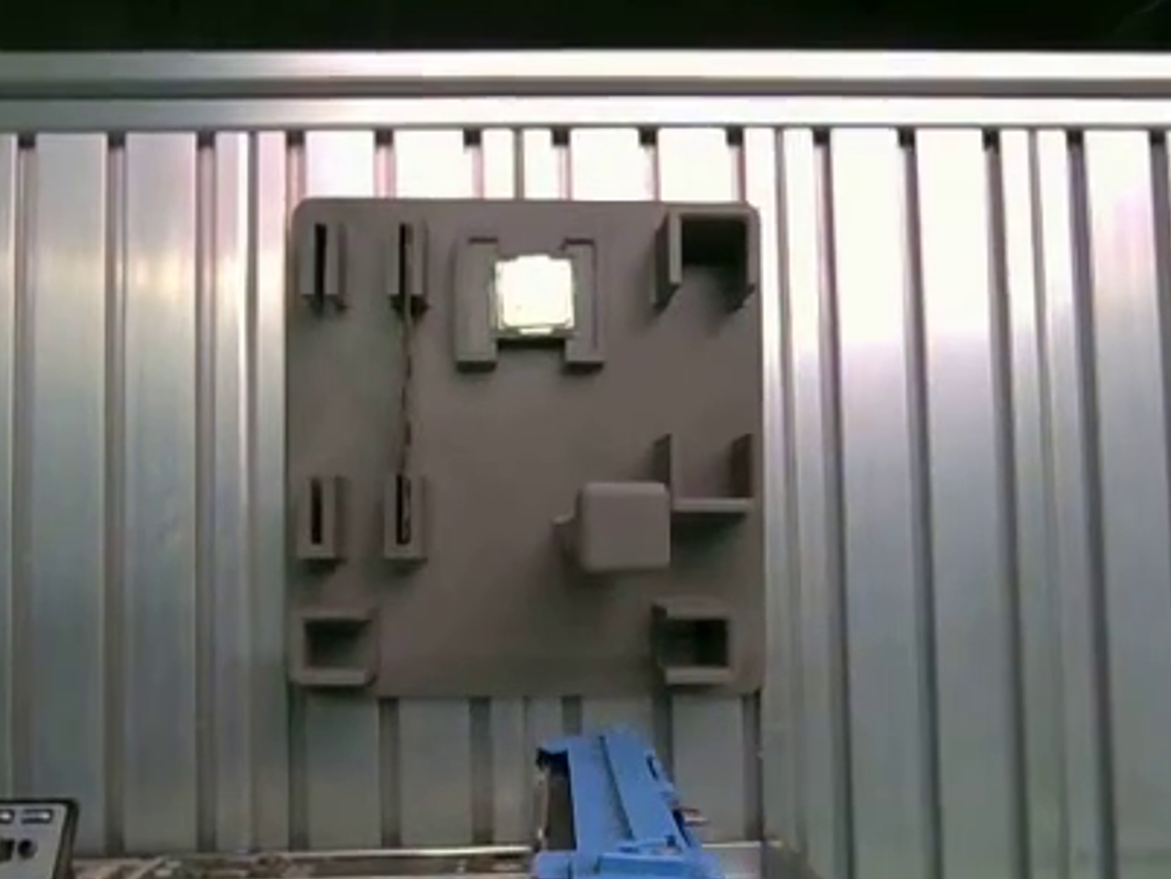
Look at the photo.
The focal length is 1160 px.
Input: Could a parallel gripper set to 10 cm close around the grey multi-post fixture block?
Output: no
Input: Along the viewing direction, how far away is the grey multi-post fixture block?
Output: Approximately 50.1 cm.
